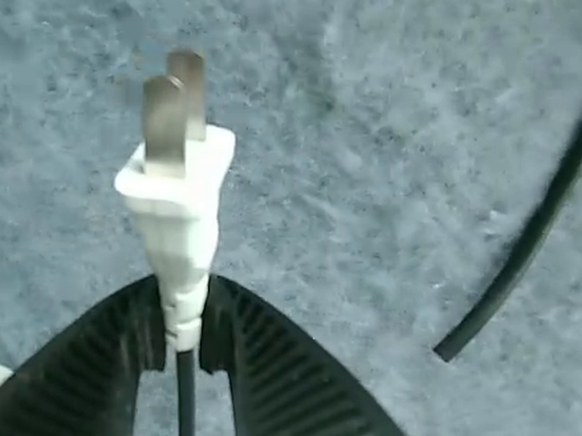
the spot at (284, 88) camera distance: 18.2cm.
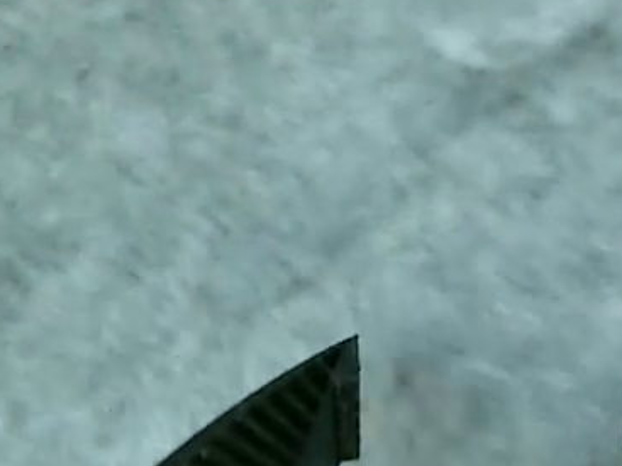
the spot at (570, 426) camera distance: 13.5cm.
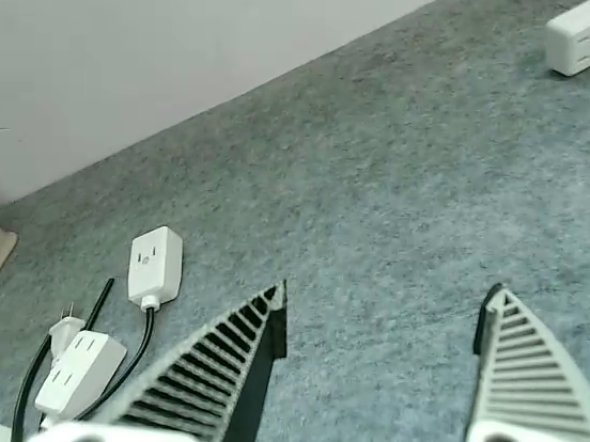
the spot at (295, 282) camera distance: 26.7cm.
